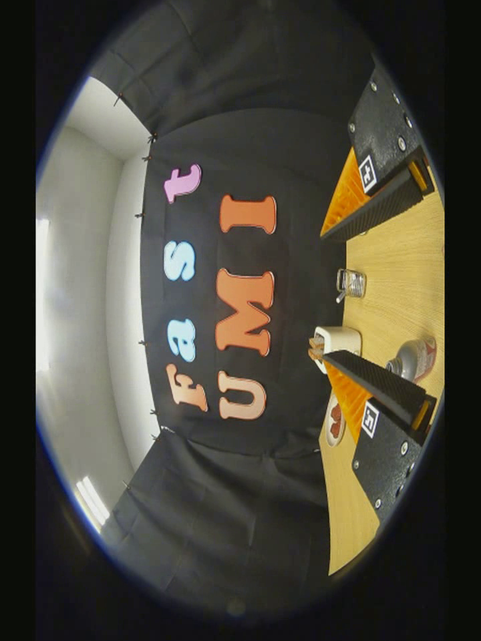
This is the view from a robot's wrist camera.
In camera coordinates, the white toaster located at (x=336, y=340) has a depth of 0.615 meters.
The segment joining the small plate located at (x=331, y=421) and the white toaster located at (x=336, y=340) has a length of 0.518 meters.
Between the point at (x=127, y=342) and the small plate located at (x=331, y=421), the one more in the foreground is the small plate located at (x=331, y=421).
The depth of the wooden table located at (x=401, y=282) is 0.385 meters.
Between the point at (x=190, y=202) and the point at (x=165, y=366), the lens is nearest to the point at (x=190, y=202).
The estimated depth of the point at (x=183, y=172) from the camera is 0.915 meters.
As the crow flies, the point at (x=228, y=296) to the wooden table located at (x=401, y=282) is 0.800 meters.
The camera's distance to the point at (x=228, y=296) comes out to 1.003 meters.
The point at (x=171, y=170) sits 0.928 meters from the camera.
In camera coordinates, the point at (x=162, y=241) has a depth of 1.025 meters.
